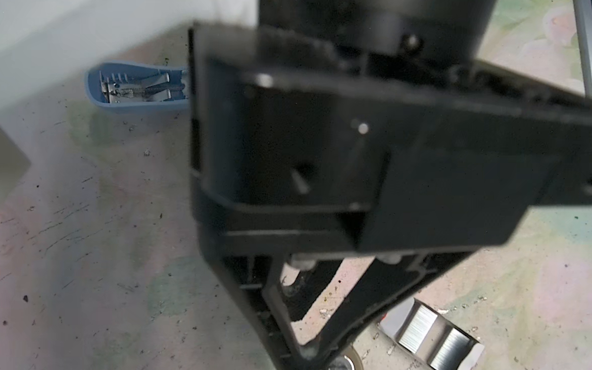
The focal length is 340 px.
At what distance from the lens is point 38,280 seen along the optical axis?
0.24m

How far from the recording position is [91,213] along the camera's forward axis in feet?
0.80

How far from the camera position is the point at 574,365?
0.19 meters

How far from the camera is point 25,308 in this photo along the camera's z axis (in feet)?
0.79

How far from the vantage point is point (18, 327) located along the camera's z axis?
9.38 inches

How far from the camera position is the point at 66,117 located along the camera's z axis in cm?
26.0

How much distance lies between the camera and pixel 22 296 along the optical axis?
0.24m

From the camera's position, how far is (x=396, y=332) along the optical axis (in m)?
0.20

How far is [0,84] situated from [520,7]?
0.923ft

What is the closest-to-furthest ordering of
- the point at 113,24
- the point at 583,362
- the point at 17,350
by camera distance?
the point at 113,24 → the point at 583,362 → the point at 17,350

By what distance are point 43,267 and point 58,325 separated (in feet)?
0.13

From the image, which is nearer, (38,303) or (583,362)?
(583,362)

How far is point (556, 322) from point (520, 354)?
1.18 inches

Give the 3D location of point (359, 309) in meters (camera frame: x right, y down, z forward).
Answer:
(0.019, 0.035, 0.095)

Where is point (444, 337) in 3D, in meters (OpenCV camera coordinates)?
(0.094, 0.090, 0.196)

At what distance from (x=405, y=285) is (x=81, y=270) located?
0.23 meters

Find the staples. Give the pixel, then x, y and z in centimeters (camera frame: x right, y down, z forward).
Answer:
[431,350], at (8.6, 9.9, 19.8)

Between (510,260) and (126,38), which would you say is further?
(510,260)
